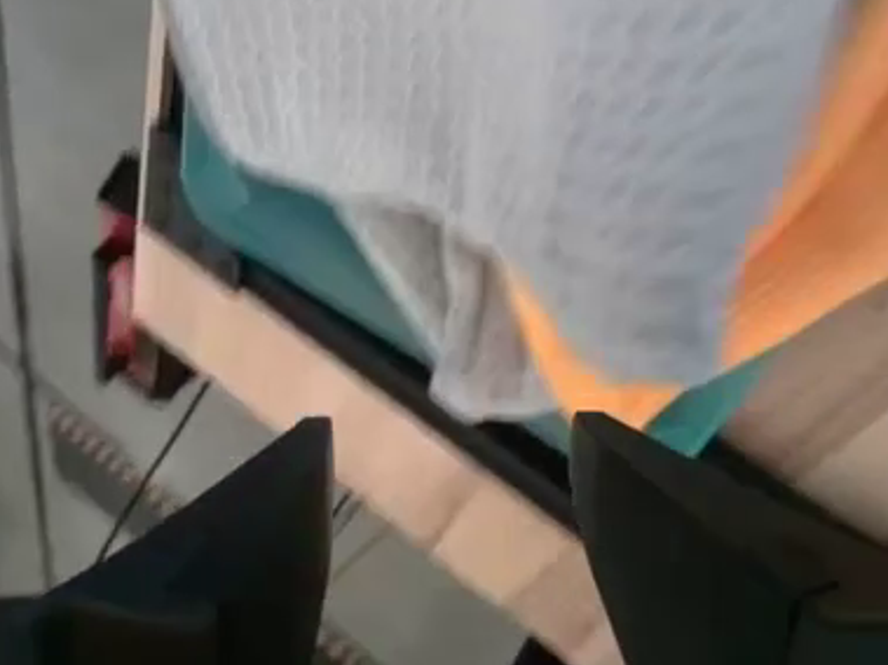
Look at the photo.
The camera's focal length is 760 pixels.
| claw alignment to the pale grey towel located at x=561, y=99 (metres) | right: 0.022 and up: 0.046 |
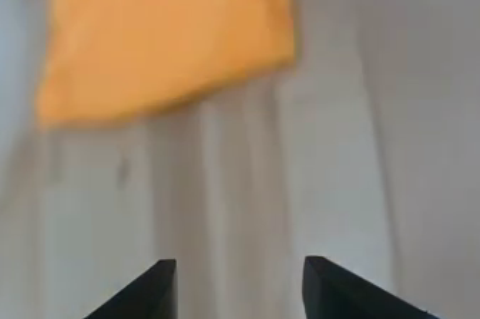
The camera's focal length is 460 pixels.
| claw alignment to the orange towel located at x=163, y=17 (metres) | left: 0.030 and up: 0.063 |
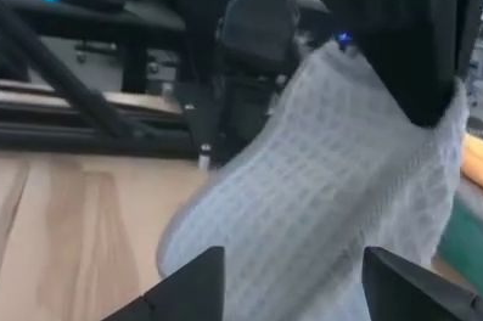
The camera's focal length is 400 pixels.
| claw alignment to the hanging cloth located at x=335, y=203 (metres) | right: 0.015 and up: 0.006 |
